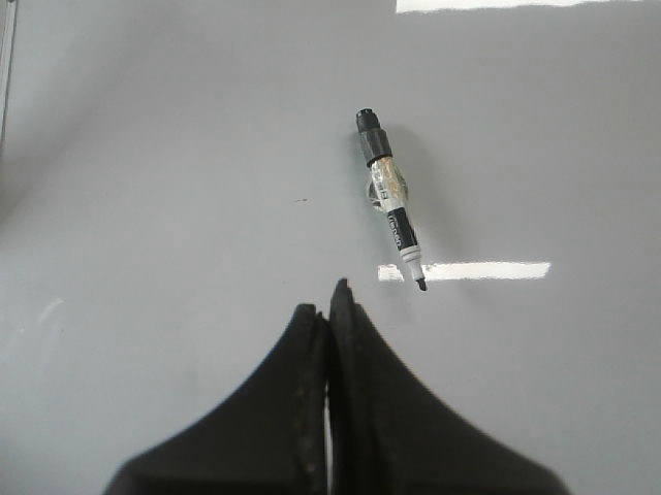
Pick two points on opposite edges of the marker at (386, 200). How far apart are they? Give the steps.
Real span ≈ 2.6 cm
Edge pixels: (372, 203), (408, 196)
Span in pixels = √((408 - 372)² + (203 - 196)²) = 37 px
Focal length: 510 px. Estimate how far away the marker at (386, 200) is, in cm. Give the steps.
Depth = focal length · real span / span in pixels = 510 · 2.6 / 37 = 35.8 cm
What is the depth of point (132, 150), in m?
0.392
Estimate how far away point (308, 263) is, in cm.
37.1
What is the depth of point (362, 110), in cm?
37.0
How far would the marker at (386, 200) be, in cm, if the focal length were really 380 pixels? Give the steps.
Depth = focal length · real span / span in pixels = 380 · 2.6 / 37 = 26.7 cm
